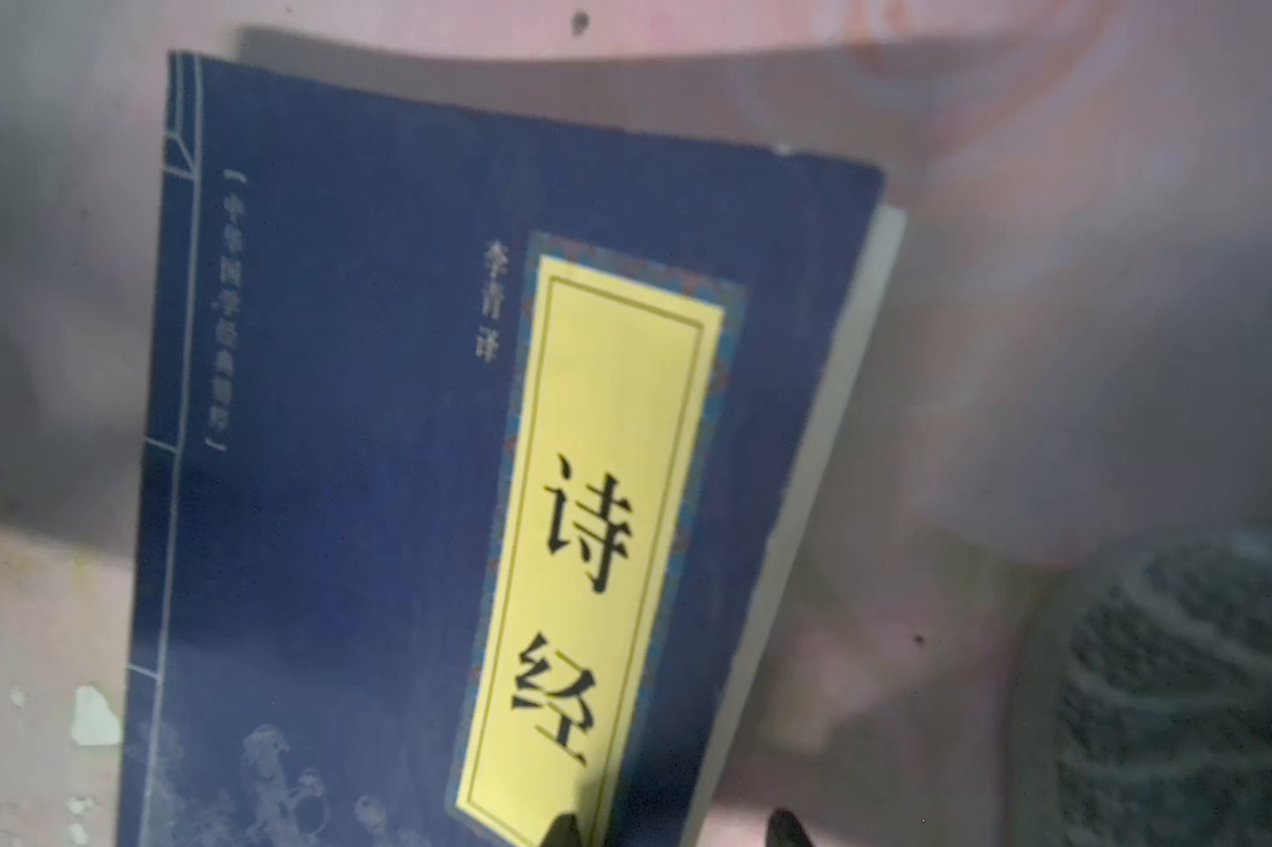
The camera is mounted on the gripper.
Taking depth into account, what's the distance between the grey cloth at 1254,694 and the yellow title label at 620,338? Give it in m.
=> That's roughly 0.100 m.
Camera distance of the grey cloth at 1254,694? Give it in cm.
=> The grey cloth at 1254,694 sits about 8.2 cm away.
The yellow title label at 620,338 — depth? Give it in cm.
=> 8.2 cm from the camera.
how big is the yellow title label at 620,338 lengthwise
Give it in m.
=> I make the yellow title label at 620,338 about 0.088 m.
